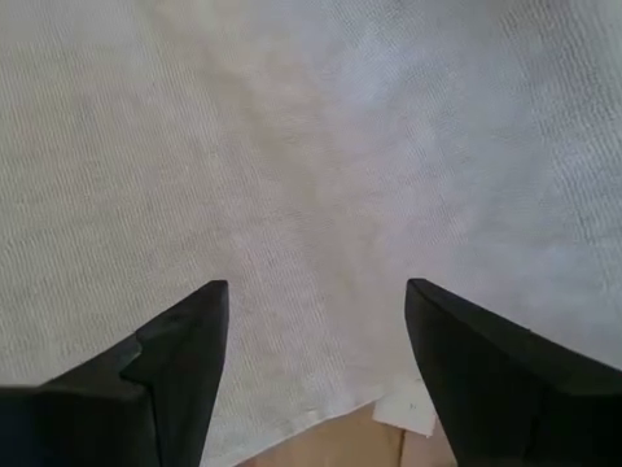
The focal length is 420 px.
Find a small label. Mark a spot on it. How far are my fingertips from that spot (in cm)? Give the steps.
Where the fingertips would meet: pixel (321, 304), depth ≈ 10.9 cm
Small label: pixel (401, 411), depth ≈ 21.7 cm
Ahead = object depth − fingertip depth = 21.7 − 10.9 = 10.8 cm
Right of the fingertips ≈ 5.2 cm
Down from the fingertips ≈ 7.4 cm
Distance = √(ahead² + right² + down²) = √(10.8² + 5.2² + 7.4²) = 14.1 cm
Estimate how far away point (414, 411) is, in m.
0.219
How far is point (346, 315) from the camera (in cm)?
21.9
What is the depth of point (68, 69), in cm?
20.2
